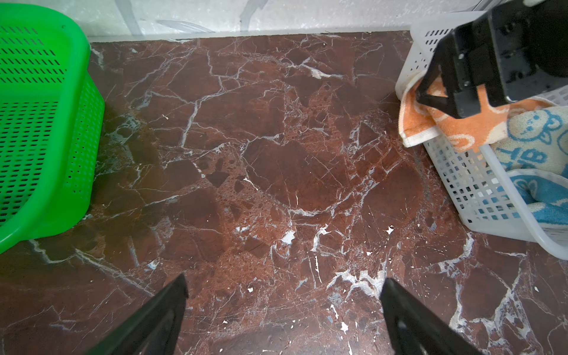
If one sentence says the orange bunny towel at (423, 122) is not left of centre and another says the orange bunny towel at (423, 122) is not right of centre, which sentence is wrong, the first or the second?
the second

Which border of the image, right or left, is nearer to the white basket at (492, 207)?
right

